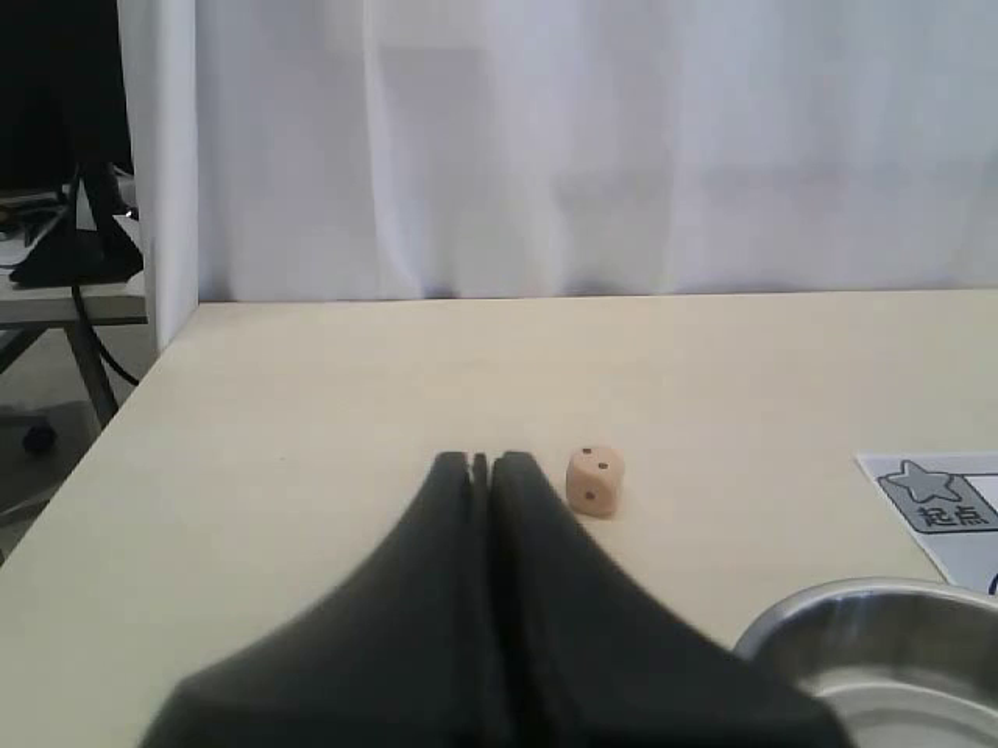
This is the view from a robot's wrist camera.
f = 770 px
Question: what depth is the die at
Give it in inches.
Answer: 16.6 inches

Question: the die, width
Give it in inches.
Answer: 1.2 inches

